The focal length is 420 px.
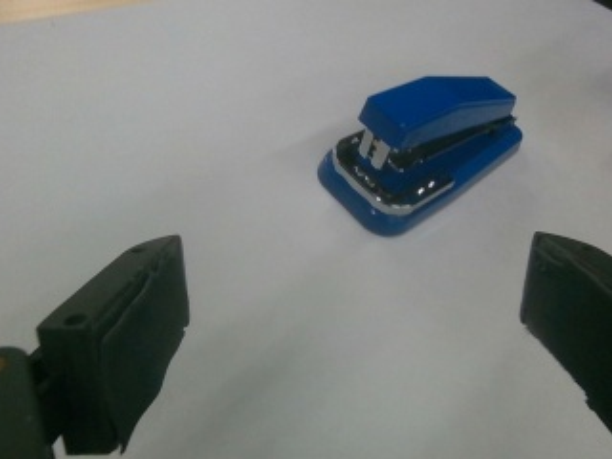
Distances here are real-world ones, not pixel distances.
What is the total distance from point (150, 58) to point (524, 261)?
0.242 metres

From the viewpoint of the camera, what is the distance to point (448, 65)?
0.311 meters

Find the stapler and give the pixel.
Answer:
(423, 150)

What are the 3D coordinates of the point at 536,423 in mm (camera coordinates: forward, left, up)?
(158, -89, -75)

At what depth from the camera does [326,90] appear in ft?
0.866

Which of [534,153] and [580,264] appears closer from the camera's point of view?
[580,264]

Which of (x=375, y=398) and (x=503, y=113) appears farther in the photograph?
(x=503, y=113)

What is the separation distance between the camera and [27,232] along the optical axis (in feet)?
0.562

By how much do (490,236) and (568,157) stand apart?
106 millimetres

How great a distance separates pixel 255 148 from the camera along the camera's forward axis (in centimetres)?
22.2

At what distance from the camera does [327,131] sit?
24.1 centimetres

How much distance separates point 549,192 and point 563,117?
0.089 m

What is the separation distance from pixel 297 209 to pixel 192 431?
0.347 feet

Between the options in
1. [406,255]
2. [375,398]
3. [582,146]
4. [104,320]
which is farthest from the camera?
[582,146]

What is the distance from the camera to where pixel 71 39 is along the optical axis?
250 mm

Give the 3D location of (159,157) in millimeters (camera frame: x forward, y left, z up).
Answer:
(207, 72, 35)

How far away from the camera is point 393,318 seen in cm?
17.6

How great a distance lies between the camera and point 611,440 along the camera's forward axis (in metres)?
0.159
